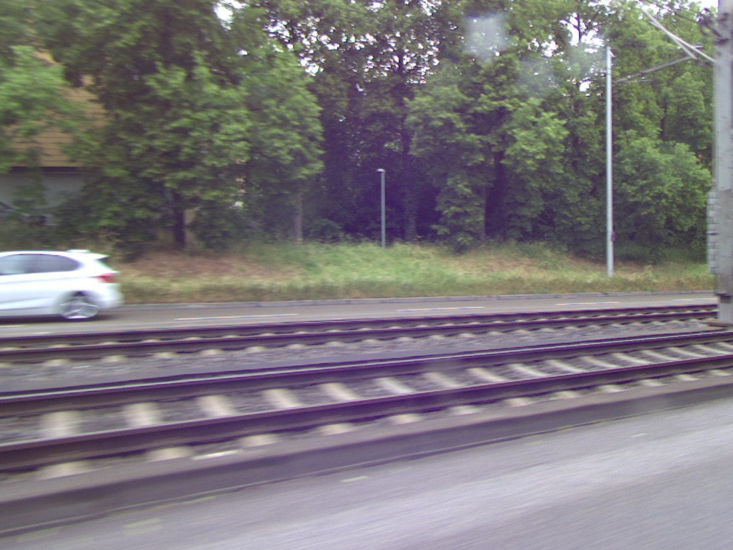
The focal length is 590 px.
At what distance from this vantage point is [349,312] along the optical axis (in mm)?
14521

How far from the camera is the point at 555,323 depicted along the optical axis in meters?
12.0

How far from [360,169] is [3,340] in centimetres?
2573

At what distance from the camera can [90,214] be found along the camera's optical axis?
19.0 metres

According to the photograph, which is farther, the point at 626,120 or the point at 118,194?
the point at 626,120

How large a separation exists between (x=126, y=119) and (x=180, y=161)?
6.89 ft

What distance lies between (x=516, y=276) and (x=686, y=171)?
11.0m

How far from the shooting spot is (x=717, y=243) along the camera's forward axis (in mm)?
12438

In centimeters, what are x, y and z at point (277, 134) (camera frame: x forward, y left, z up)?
(2030, 302, 463)

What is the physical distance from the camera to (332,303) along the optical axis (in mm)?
17269

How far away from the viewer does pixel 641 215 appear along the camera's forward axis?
28.8 m

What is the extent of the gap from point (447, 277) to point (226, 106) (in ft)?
32.1

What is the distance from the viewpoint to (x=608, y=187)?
89.7ft

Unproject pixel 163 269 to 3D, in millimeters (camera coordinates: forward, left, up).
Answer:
(17627, 5895, 166)

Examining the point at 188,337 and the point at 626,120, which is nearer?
the point at 188,337

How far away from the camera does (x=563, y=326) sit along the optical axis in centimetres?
1131

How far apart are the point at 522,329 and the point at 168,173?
46.2ft

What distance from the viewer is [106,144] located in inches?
759

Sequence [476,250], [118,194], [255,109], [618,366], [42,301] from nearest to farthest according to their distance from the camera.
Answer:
[618,366], [42,301], [118,194], [255,109], [476,250]

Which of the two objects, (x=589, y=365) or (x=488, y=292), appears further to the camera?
(x=488, y=292)

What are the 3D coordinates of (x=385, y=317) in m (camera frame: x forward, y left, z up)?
(12.08, -0.39, -0.83)

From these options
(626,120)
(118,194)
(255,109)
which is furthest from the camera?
(626,120)

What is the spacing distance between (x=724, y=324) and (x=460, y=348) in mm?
6846
